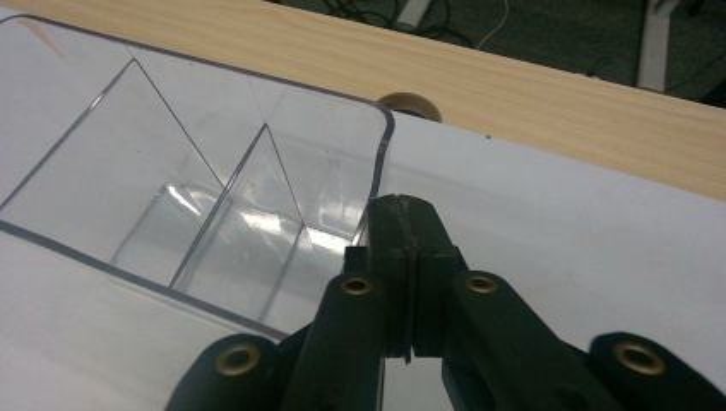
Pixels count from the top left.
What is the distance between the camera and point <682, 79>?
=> 45.0in
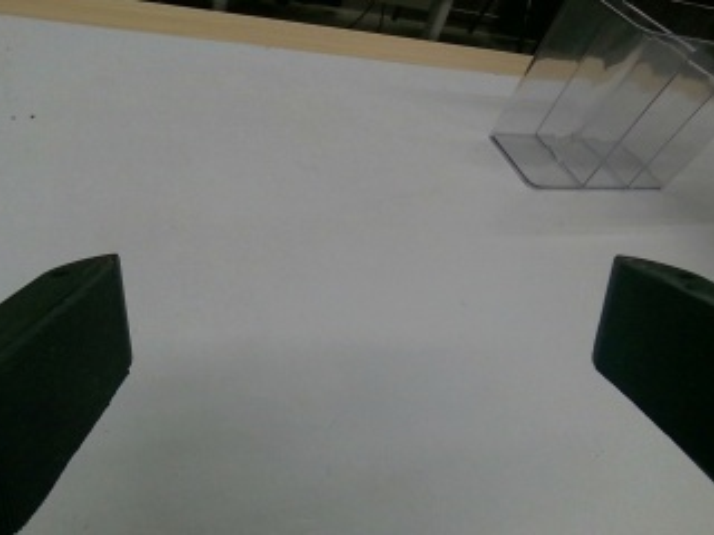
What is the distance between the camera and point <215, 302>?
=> 7.6in
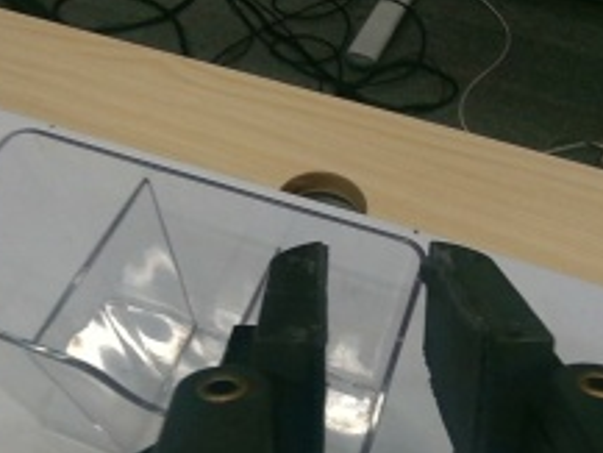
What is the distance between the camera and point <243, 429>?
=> 2.5in
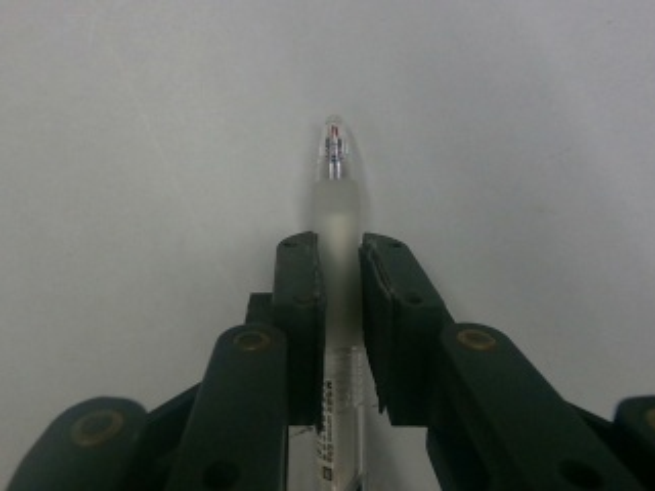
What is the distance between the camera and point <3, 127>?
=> 4.5in
